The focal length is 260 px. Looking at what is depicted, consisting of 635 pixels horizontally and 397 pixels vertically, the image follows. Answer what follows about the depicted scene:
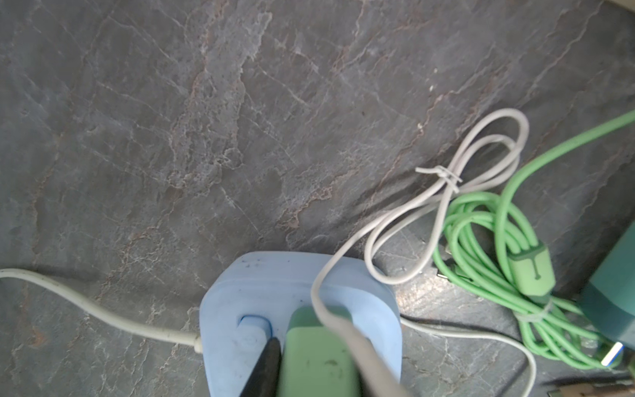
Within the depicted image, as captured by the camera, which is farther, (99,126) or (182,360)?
(182,360)

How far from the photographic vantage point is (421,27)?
0.11 m

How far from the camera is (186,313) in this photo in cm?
15.7

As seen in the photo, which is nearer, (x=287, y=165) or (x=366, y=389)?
(x=366, y=389)

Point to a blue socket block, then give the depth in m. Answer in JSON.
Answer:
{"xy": [279, 275], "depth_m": 0.114}

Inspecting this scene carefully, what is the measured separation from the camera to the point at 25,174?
151 mm

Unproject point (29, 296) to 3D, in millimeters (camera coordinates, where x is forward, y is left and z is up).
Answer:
(173, 193, -62)

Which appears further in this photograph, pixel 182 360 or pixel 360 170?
pixel 182 360

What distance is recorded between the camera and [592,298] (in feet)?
0.35

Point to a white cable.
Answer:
[476, 148]

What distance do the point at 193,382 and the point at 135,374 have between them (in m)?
0.04

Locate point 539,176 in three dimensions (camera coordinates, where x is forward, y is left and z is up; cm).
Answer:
(11.3, -9.9, 0.9)

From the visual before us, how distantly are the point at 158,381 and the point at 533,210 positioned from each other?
24.5 centimetres

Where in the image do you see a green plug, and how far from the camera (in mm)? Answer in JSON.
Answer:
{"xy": [317, 377], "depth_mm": 76}

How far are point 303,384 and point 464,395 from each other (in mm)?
126

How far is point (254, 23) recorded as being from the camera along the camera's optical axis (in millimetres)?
117

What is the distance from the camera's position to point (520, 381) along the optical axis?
5.37 inches

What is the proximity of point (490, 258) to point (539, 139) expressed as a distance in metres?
0.05

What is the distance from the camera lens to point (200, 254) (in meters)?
0.15

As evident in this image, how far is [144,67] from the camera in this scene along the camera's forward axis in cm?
12.8
